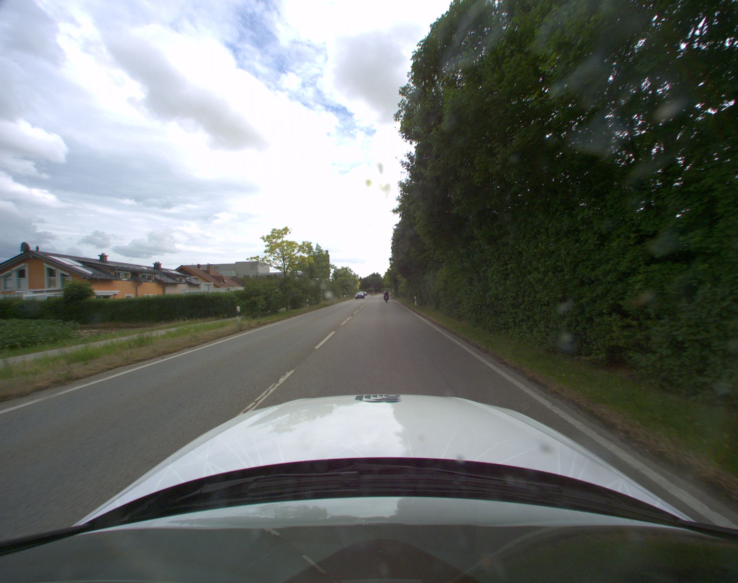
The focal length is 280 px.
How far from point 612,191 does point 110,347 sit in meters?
12.4

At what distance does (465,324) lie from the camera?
1134 cm

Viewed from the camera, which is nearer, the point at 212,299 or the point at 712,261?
the point at 712,261

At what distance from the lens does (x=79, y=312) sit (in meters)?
20.6

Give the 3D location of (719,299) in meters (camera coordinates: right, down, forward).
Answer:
(3.85, 0.11, 3.07)

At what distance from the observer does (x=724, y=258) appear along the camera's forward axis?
9.73ft

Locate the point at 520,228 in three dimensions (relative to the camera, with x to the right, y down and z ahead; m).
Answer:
(3.51, -1.47, 6.63)

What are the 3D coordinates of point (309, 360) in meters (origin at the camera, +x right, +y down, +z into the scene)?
(-1.43, 1.55, 6.11)

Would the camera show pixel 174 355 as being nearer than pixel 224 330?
Yes

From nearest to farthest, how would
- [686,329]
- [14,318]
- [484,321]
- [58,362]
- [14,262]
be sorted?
[686,329]
[58,362]
[484,321]
[14,318]
[14,262]

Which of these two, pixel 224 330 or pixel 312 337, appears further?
pixel 224 330

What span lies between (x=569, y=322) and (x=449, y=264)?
7.40 meters

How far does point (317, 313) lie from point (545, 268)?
1657cm

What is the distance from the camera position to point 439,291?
15735mm

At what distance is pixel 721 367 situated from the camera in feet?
10.7

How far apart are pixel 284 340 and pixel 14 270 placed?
33.9 meters

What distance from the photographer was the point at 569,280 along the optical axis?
5.53 meters

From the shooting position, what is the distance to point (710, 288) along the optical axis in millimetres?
3103

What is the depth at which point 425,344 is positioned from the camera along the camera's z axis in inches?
298

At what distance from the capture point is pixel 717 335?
3.24 m

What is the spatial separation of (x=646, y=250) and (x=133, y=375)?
30.0 ft

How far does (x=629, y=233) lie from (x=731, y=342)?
1819 millimetres

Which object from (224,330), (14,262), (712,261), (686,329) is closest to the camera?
(712,261)
